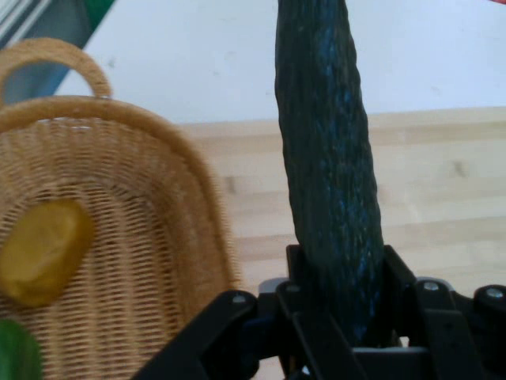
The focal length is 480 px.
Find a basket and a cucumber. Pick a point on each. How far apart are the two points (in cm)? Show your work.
Basket: pixel (119, 262), depth ≈ 42.5 cm
Cucumber: pixel (328, 158), depth ≈ 15.2 cm
Offset across the image ≈ 16.0 cm
Depth offset = 42.5 - 15.2 = 27.3 cm
Distance = √(offset across the image² + depth offset²) = √(16.0² + 27.3²) = 31.6 cm
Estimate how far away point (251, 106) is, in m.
0.529
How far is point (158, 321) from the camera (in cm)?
40.2
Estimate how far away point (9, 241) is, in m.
0.368
